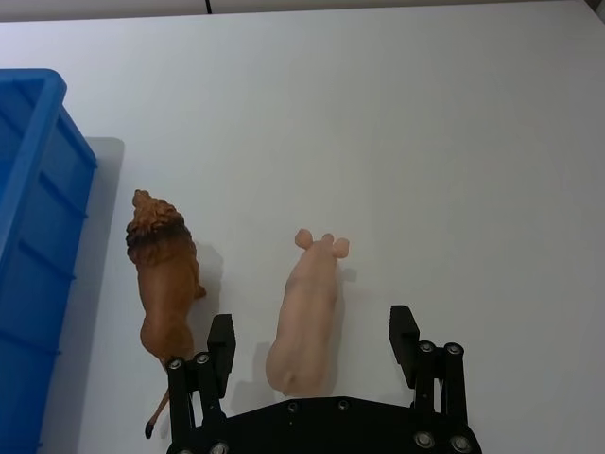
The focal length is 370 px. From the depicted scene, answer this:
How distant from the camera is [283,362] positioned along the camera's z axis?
0.184 m

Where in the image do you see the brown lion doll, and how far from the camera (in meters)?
(168, 285), 0.188 meters

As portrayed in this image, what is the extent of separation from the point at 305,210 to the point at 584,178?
0.216 metres

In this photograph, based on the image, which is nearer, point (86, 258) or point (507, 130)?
point (86, 258)

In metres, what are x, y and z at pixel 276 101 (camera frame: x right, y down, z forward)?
(-0.022, -0.111, 0.327)

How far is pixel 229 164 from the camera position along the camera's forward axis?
291mm

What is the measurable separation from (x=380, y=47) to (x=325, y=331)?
0.293 meters

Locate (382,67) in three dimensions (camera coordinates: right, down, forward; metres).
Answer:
(0.076, -0.150, 0.349)

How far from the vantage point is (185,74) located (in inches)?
13.56

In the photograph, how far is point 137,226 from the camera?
188 mm

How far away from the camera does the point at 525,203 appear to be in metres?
0.271

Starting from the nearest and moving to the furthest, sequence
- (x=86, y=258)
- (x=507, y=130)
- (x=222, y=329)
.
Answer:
1. (x=222, y=329)
2. (x=86, y=258)
3. (x=507, y=130)

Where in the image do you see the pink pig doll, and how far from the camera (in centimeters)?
(307, 322), 19.2 centimeters

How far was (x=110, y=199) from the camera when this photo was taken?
0.889ft

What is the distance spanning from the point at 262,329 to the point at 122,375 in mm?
83

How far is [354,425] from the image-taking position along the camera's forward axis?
0.345 ft

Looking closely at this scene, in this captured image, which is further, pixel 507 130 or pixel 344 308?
pixel 507 130

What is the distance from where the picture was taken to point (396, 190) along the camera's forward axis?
0.278 metres

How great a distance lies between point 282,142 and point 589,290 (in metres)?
0.238

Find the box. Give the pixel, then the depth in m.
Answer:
(38, 237), 0.206 m
